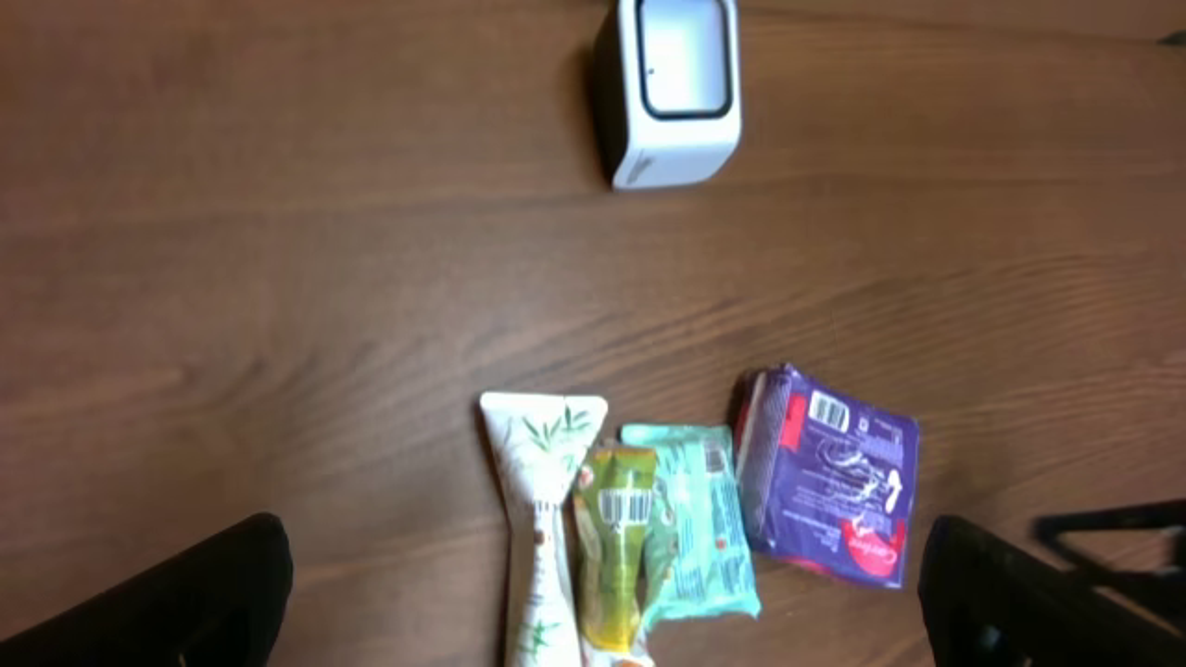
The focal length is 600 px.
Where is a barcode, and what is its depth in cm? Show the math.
Position in the image: (623, 503)
Opposite edges: (599, 507), (649, 507)
Size in the image = 649 − 599 = 50 px
True size ≈ 3.0 cm
Distance = focal length × true size ÷ size in the image = 600 × 3.0 ÷ 50 = 36.0 cm
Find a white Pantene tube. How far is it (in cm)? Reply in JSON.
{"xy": [542, 427], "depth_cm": 37.4}
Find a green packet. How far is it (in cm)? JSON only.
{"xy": [701, 584], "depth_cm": 37.3}
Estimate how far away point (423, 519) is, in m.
0.366
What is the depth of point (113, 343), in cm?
33.0
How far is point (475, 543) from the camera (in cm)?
37.3
